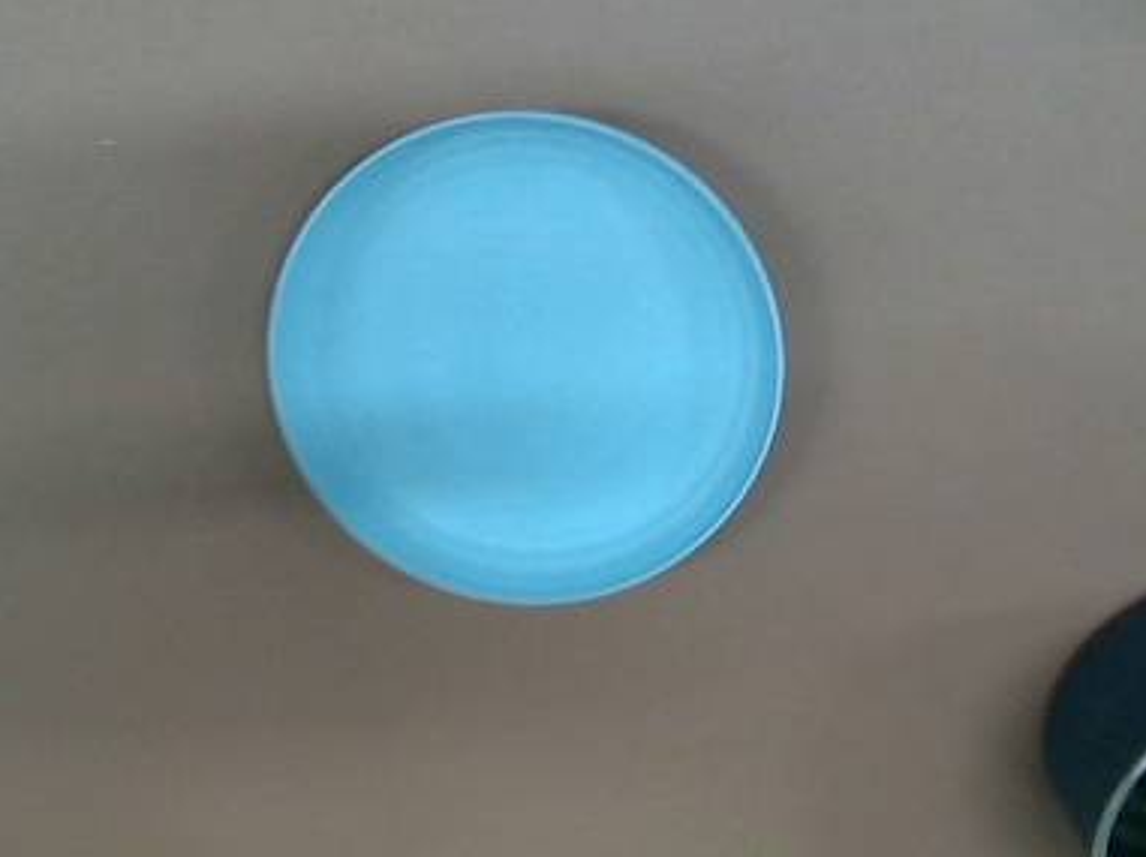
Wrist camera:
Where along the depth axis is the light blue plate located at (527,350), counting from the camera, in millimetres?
467 millimetres
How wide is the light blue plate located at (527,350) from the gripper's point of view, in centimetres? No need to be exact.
20 centimetres
